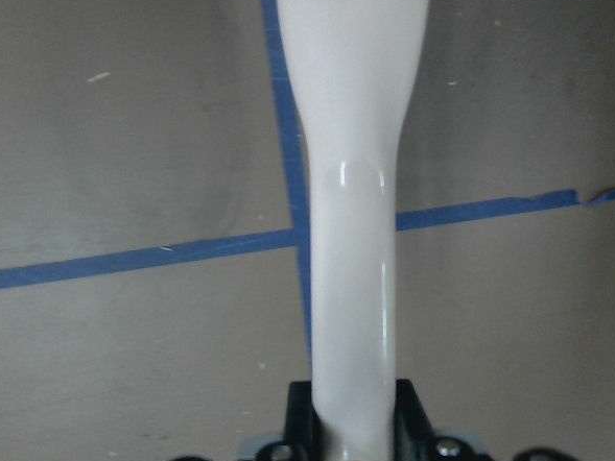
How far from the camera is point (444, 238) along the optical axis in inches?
10.16

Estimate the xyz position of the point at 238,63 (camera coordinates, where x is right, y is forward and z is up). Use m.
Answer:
(-0.030, 0.215, 0.074)

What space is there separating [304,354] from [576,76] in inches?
7.91

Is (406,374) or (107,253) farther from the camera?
(406,374)

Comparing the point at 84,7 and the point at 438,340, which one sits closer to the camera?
the point at 84,7

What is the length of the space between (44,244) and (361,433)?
17.6cm

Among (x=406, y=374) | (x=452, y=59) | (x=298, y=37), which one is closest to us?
(x=298, y=37)

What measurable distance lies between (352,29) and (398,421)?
0.355 feet

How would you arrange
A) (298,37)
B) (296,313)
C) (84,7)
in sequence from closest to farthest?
(298,37) < (84,7) < (296,313)

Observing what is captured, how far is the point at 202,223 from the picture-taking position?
236mm

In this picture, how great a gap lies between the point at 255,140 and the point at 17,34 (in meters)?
0.105

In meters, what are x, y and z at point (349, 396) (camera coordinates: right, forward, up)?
(0.011, 0.130, -0.045)

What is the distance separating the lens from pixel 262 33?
0.212 m

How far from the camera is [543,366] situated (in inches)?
11.71

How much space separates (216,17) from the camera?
0.681 feet

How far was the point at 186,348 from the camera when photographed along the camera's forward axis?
257mm

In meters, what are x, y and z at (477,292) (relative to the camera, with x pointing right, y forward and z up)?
(0.096, 0.272, -0.035)

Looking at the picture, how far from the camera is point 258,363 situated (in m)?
0.267

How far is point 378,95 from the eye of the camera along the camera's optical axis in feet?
0.410

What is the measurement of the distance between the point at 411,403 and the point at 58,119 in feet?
0.605

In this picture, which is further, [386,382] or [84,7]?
[84,7]

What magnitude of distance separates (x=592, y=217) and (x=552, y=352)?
87mm

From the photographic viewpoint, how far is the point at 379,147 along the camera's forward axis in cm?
12.7
